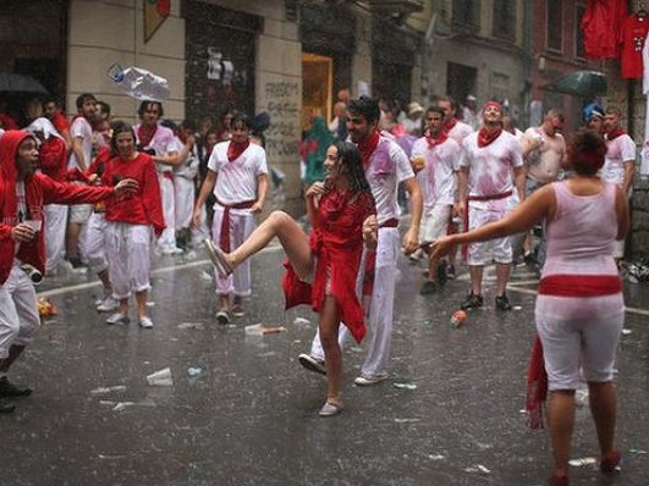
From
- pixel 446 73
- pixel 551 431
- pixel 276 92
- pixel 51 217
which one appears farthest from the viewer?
pixel 446 73

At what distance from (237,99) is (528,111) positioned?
15.0 metres

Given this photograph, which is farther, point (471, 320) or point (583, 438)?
point (471, 320)

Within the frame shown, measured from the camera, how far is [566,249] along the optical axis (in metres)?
5.01

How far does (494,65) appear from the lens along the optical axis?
33.3m

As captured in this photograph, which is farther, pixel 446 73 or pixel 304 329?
pixel 446 73

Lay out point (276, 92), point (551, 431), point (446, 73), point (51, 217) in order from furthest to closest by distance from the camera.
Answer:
point (446, 73) → point (276, 92) → point (51, 217) → point (551, 431)

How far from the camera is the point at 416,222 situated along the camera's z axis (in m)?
7.03

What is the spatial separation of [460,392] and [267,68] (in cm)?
1654

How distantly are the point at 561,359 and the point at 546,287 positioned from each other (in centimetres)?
33

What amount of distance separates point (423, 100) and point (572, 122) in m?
10.6

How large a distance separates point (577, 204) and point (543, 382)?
95 cm

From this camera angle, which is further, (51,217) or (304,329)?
(51,217)

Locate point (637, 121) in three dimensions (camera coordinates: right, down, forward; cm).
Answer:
(411, -160, 1451)

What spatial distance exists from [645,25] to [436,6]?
1609 cm

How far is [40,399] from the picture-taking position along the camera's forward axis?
671cm

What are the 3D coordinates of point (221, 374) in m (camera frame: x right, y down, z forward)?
(-0.69, 0.89, 7.46)

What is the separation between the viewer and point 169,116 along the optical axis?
1944cm

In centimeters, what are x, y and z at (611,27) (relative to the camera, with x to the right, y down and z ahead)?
(373, -280, 1435)

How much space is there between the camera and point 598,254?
5.00 metres

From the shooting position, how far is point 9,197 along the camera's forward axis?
646 cm

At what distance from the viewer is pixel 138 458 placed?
5.47 m

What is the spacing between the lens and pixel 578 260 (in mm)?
4995
